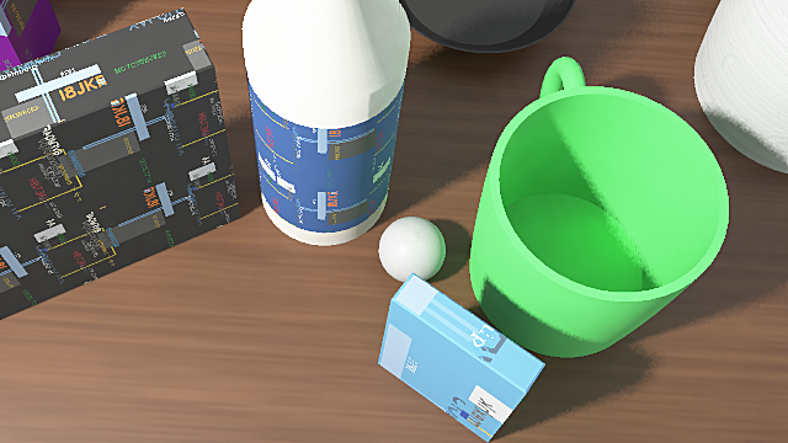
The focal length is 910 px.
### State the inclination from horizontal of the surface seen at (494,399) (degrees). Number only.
90

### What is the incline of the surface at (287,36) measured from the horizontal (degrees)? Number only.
63

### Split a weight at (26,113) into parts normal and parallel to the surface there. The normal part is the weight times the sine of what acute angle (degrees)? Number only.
90

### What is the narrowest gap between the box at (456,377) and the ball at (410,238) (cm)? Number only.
2.5

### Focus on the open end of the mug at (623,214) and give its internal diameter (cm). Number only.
9.1

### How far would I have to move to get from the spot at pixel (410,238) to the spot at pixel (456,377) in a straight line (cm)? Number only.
7.6

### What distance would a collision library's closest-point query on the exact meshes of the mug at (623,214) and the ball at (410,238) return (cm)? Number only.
1.2

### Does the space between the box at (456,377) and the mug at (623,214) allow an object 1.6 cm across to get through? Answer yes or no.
Yes.

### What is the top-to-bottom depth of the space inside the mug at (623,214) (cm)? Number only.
8.4

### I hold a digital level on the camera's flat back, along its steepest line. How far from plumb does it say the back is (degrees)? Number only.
64

